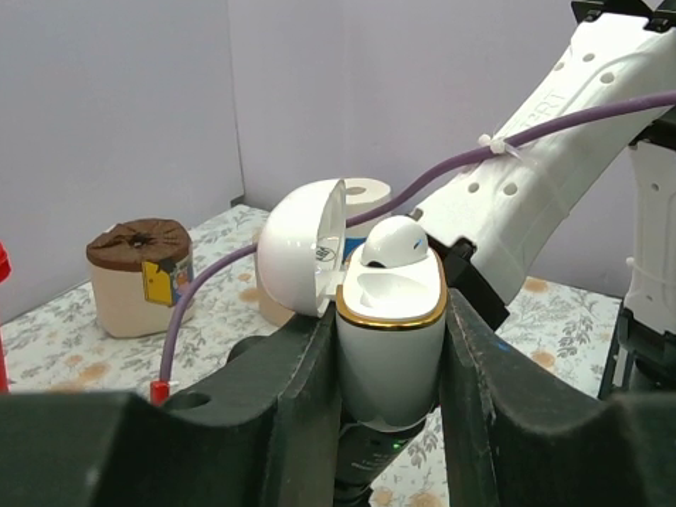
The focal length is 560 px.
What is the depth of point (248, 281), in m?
0.822
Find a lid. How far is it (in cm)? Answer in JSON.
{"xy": [302, 238], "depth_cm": 10.4}
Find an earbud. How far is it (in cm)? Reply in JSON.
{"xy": [397, 240], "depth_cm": 13.0}
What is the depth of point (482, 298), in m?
0.297
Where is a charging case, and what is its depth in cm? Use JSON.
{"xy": [390, 309], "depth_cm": 10.8}
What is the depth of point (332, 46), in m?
0.912
